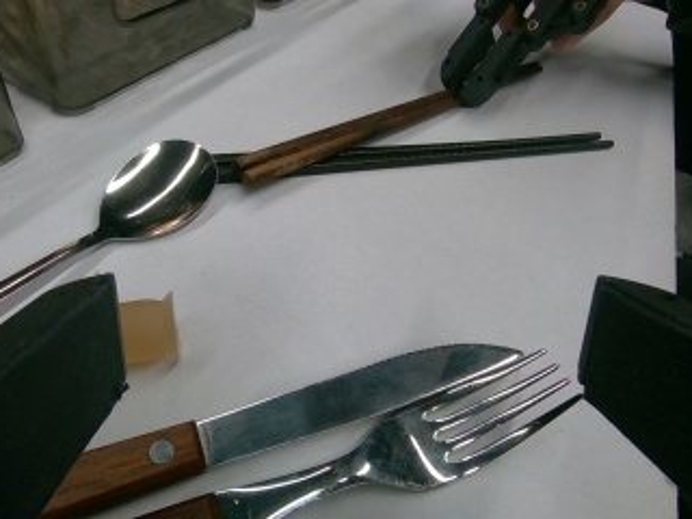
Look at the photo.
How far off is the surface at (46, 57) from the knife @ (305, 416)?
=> Approximately 17.7 centimetres.
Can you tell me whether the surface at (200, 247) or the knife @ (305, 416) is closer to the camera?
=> The knife @ (305, 416).
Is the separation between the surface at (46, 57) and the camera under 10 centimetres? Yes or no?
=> No.
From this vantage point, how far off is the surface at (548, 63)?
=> Approximately 34.4 centimetres.
